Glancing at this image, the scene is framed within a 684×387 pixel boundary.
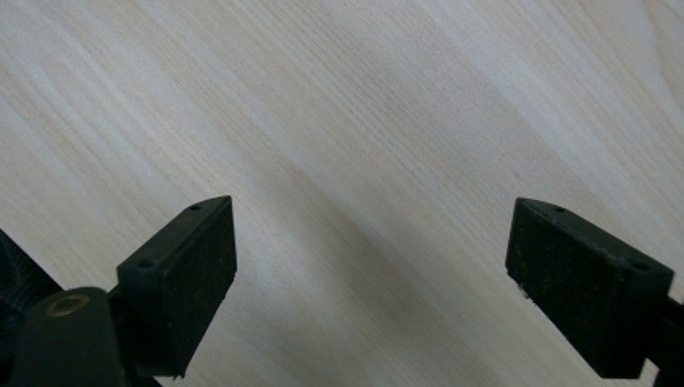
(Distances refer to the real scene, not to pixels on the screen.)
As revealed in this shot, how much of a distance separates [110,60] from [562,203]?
7.62 inches

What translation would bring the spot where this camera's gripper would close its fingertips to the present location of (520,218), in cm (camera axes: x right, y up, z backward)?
(3.9, 0.2, 1.9)

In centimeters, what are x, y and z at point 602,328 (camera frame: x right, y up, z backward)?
(5.1, -2.6, -6.8)

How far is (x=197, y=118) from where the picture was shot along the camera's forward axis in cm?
14.2

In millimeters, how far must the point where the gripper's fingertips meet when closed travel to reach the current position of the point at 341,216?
34

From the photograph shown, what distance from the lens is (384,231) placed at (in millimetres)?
145

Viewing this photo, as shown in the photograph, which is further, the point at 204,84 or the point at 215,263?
the point at 204,84

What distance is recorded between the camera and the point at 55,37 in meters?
0.14

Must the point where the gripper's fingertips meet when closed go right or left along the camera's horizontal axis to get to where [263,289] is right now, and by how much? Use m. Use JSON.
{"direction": "left", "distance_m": 0.041}

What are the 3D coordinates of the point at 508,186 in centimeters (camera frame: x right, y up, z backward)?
(6.9, 0.3, -14.4)

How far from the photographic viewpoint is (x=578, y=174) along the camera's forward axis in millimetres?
143

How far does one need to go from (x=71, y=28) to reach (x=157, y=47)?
35 mm

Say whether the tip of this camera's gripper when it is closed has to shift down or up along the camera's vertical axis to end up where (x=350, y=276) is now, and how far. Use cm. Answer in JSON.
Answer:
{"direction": "down", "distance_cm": 2.6}

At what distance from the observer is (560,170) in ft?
0.47

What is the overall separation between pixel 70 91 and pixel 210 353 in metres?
0.12

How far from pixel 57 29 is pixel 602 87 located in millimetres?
221

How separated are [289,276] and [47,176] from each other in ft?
0.35

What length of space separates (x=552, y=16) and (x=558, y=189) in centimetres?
6.9

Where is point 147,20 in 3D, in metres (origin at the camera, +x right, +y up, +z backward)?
(-0.077, 0.070, -0.139)

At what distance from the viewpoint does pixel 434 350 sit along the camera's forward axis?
0.15m

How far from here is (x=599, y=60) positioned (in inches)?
5.51

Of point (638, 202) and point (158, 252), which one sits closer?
point (158, 252)

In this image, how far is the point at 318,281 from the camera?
0.481 feet

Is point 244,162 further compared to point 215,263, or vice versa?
point 244,162

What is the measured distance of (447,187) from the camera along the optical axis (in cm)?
14.4
